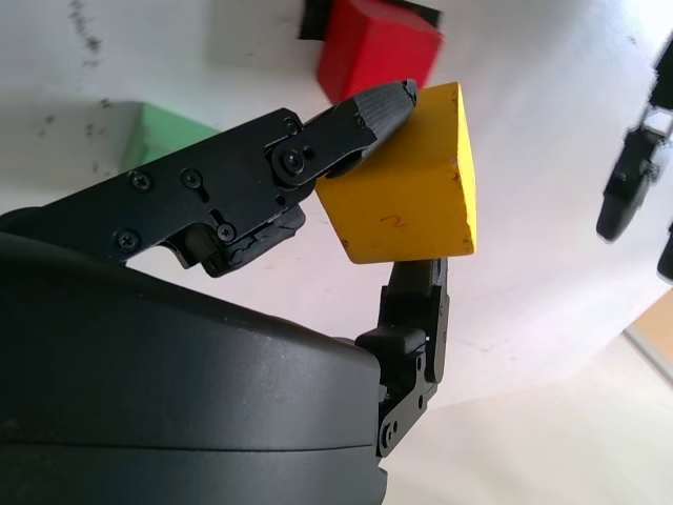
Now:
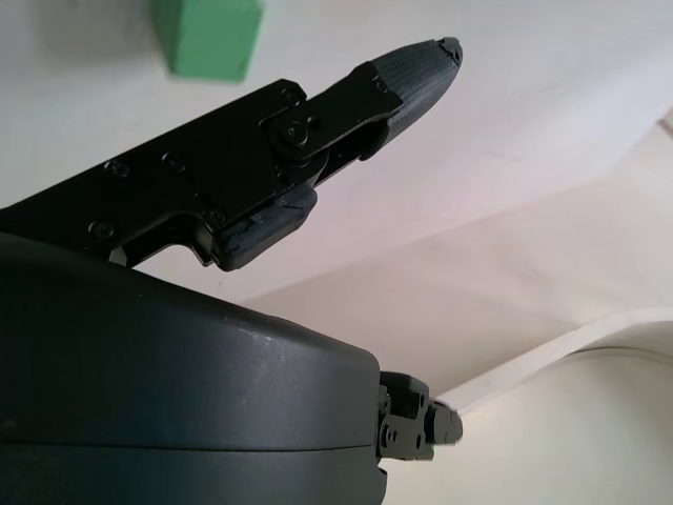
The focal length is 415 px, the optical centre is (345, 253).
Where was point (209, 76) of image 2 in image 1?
hidden
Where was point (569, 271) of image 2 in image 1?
[542, 477]
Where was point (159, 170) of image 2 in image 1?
on the gripper
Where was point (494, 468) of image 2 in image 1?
out of view
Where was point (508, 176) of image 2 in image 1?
[479, 359]
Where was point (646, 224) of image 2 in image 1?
[622, 433]
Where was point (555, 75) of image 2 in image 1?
[528, 269]
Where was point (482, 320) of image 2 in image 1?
out of view
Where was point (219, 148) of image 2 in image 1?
on the gripper
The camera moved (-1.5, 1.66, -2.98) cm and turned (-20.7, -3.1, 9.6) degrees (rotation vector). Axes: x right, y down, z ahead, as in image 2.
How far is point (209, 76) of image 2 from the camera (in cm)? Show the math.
Same point in image 1: hidden, so can't triangulate
Estimated depth ≈ 23.6 cm
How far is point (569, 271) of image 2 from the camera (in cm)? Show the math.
Same point in image 1: (542, 477)
Lens distortion: small
Without the rotation = (542, 477) rotated by (20.7, 3.1, -9.6) degrees = (569, 279)
Disparity in y = 279 − 271 = 8 px, too small to triangulate
Estimated depth ≈ 77.4 cm
